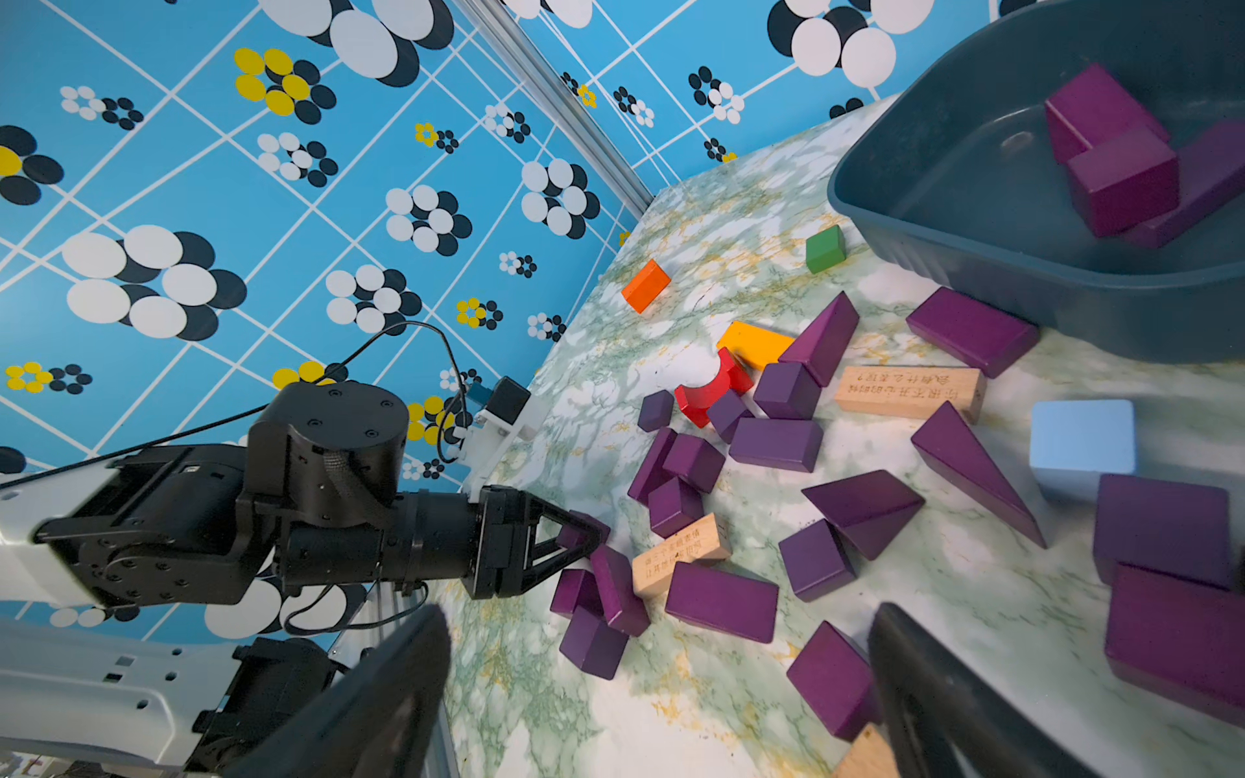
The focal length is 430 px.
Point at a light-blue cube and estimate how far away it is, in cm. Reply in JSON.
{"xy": [1083, 441], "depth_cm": 17.0}
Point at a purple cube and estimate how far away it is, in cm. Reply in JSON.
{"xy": [720, 601], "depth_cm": 25.1}
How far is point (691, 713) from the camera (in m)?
0.242
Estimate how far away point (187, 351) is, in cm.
53.9
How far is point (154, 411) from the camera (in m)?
0.528
